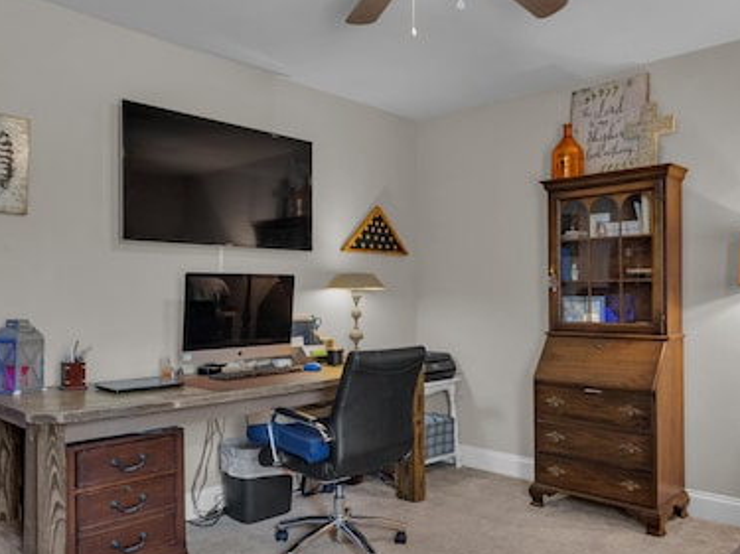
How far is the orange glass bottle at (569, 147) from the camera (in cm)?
378.1
